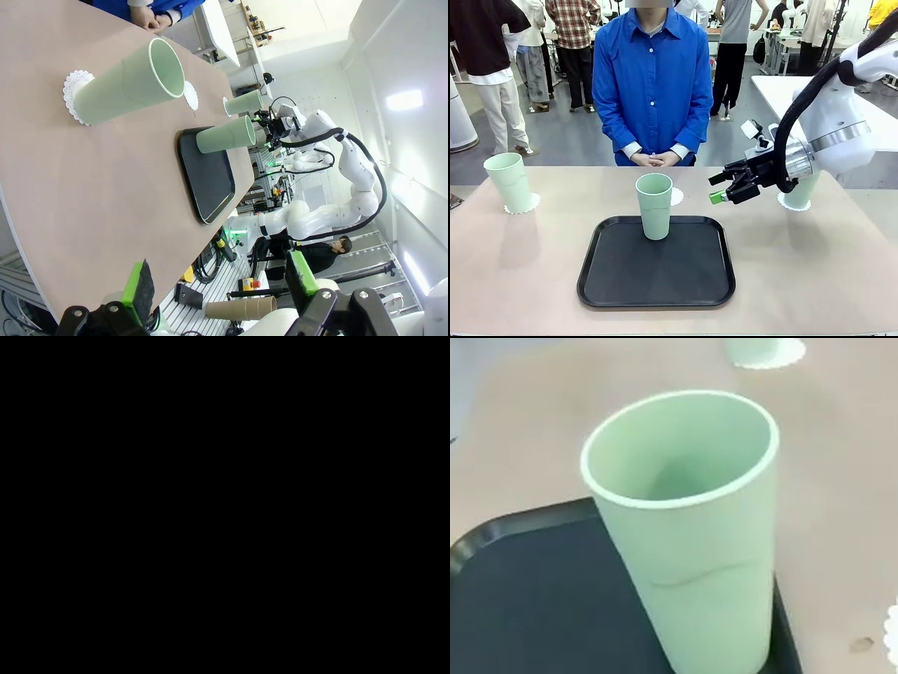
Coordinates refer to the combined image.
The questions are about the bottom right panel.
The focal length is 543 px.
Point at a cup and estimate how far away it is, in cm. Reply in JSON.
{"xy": [697, 536], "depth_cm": 21.0}
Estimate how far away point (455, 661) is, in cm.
37.1
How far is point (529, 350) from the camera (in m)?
0.73
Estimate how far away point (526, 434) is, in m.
0.57
